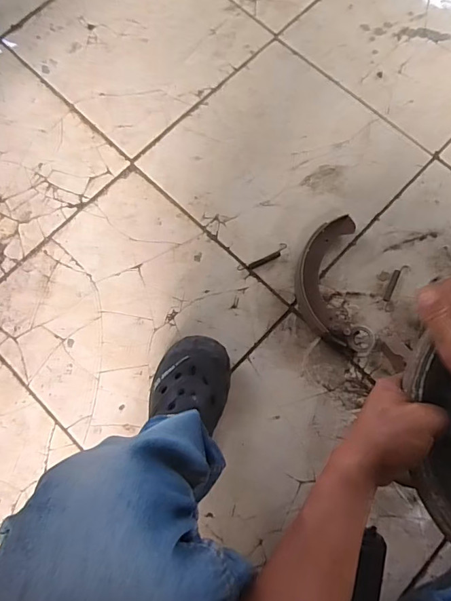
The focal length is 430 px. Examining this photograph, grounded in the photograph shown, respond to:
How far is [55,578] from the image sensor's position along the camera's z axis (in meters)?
0.216

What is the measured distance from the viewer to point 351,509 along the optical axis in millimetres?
345

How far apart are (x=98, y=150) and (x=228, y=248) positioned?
317mm

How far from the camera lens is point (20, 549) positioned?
0.232 m

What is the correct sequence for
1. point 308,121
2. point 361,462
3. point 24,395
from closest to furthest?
point 361,462
point 24,395
point 308,121

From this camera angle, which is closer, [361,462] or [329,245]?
[361,462]

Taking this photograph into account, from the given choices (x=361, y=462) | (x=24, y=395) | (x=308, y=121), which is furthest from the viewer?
(x=308, y=121)

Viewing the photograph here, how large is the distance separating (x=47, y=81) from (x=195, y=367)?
2.130 ft

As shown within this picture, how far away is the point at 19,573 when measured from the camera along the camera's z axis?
8.79 inches

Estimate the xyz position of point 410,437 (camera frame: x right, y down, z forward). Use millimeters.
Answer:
(154, 115, 359)

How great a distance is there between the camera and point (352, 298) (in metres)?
0.744

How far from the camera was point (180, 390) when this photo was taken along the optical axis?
2.116ft

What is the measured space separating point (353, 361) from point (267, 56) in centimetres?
62.1

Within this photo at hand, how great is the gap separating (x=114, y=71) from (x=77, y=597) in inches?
35.10

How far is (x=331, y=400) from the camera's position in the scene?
696mm

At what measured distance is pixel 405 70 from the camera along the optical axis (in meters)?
0.853

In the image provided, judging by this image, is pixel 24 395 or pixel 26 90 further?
pixel 26 90

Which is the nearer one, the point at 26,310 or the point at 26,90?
the point at 26,310

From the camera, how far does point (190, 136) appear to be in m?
0.826

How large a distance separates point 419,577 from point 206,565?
1.687 feet

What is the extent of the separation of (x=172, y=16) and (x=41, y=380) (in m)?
0.763

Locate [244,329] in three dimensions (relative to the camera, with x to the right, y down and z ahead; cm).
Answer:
(3.2, 4.9, 73.0)

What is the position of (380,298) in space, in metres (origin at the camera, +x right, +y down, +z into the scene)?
(0.266, -0.003, 0.741)
